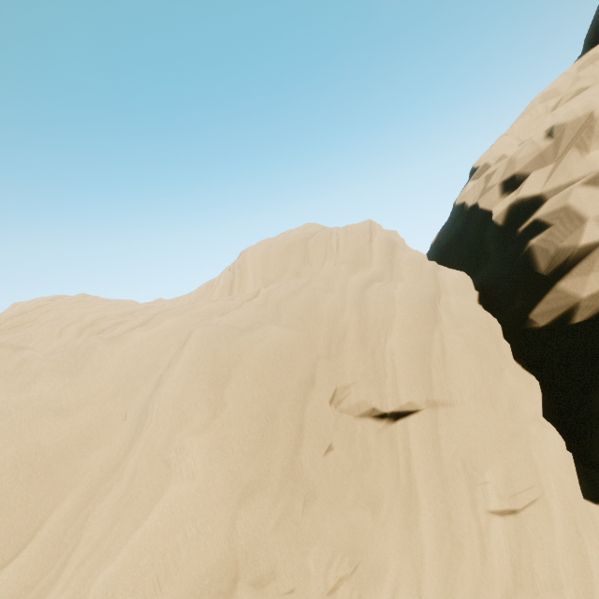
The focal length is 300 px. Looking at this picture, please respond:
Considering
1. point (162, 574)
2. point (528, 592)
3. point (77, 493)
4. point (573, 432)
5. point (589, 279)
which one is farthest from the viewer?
point (573, 432)

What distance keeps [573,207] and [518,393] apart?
19.4ft

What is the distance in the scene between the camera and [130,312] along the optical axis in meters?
15.2

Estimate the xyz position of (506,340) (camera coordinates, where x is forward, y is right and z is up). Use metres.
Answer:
(10.88, 7.53, -1.48)

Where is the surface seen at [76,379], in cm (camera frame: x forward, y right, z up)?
(752, -560, -201)

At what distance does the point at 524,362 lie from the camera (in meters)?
10.3

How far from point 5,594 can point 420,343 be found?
991cm

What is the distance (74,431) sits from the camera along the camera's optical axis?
22.4 ft

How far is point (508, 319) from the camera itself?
1076cm

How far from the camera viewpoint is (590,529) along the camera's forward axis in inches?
294

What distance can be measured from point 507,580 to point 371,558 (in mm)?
3361

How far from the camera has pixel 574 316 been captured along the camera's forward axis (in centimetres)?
901

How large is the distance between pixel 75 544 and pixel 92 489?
88 centimetres

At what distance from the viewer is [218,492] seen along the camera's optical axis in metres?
6.02

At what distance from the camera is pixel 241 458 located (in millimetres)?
6504

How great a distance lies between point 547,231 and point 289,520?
1119cm

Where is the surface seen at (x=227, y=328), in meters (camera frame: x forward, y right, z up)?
(8.30, -1.99, -0.82)

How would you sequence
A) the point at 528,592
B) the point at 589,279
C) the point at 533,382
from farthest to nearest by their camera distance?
the point at 533,382 → the point at 589,279 → the point at 528,592

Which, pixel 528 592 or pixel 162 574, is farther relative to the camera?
pixel 528 592

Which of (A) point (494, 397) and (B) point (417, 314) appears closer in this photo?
(A) point (494, 397)

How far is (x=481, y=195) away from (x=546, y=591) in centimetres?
1356

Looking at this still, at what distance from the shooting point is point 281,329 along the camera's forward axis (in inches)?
356
